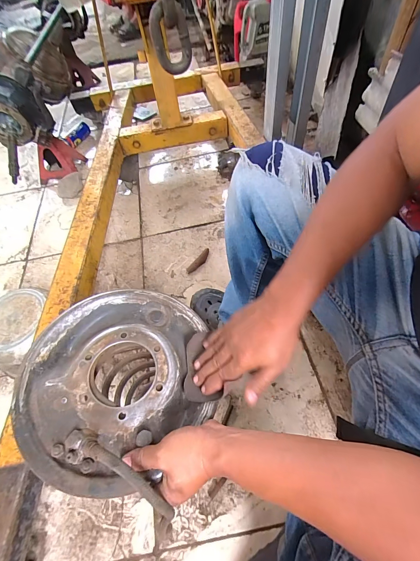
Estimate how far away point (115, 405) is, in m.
0.340
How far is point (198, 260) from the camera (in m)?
0.862
